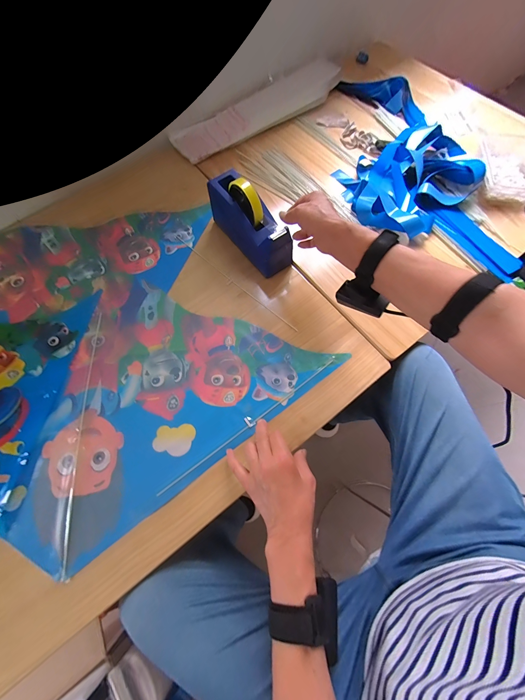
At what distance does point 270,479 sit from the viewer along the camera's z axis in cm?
33.2

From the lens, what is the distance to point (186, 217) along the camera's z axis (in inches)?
23.59

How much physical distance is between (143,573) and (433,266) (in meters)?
0.554

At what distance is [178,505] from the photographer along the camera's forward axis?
0.409 metres

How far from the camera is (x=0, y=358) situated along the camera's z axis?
476 millimetres

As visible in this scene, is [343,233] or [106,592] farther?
[106,592]

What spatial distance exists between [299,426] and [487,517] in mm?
276

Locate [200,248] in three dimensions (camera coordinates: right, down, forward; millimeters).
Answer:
(-135, -222, 568)

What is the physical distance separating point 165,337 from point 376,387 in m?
0.435

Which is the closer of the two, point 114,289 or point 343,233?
point 343,233

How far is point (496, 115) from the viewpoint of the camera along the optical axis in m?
0.674

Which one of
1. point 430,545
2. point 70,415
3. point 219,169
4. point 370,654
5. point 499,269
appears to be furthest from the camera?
point 219,169

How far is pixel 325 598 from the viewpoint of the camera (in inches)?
11.64

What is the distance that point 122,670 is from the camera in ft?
1.503

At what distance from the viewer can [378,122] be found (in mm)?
691

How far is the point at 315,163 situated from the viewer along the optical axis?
653 millimetres

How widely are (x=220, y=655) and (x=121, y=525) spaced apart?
20.6 centimetres

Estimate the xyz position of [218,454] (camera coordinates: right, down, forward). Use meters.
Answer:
(-0.070, 0.166, 0.414)

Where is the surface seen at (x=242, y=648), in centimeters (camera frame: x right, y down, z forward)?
(-2.5, 37.2, 32.4)

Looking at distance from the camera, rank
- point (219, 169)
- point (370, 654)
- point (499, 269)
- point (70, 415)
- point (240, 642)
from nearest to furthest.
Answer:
point (370, 654) → point (240, 642) → point (70, 415) → point (499, 269) → point (219, 169)

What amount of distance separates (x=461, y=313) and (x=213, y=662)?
488 millimetres

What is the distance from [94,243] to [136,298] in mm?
182
